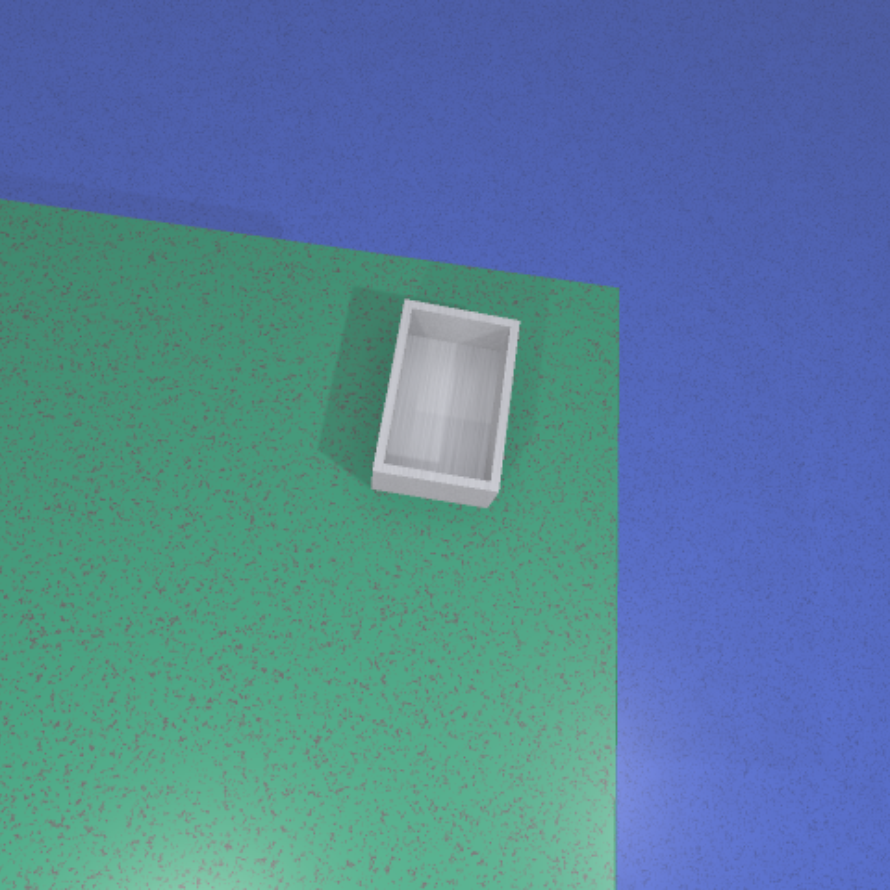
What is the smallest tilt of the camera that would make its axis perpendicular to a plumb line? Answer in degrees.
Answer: 71
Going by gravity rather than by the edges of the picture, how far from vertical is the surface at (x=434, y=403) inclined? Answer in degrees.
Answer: 90
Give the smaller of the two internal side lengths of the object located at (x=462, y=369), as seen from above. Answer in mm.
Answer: 88
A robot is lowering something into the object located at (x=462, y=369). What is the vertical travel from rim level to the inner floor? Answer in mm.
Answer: 50
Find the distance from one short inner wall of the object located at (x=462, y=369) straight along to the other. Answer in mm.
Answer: 144
